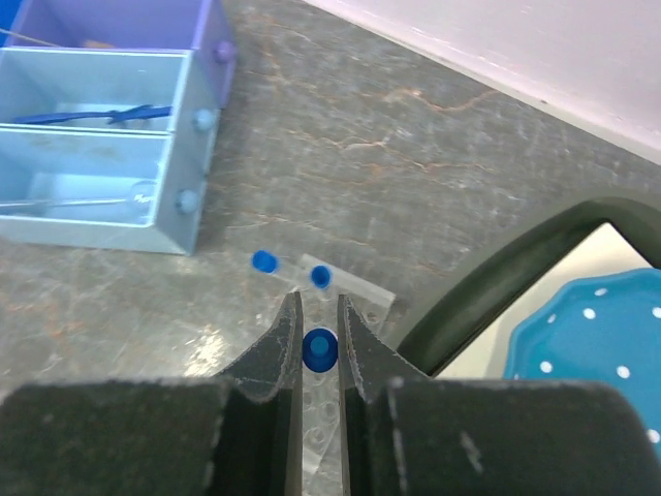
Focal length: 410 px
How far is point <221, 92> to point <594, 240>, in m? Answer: about 0.341 metres
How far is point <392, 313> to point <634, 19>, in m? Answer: about 0.282 metres
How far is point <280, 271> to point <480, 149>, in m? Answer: about 0.211 metres
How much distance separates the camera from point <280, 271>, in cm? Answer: about 34.0 centimetres
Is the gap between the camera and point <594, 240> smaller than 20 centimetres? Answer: no
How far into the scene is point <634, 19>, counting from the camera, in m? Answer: about 0.295 metres
